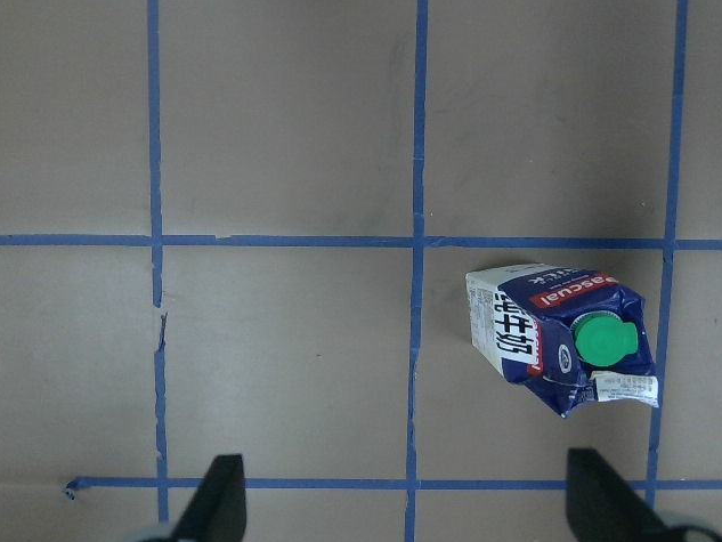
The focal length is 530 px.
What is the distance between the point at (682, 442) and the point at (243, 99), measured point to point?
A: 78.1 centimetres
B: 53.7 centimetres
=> B
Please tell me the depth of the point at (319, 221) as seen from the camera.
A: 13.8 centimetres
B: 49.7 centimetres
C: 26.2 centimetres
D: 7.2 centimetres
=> B
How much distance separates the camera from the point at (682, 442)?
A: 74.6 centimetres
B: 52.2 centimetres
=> B
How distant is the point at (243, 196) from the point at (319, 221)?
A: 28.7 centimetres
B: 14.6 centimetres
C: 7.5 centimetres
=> C
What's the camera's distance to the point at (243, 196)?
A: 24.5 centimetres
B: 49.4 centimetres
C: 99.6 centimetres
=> B
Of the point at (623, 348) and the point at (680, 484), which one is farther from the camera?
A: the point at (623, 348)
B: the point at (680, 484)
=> B
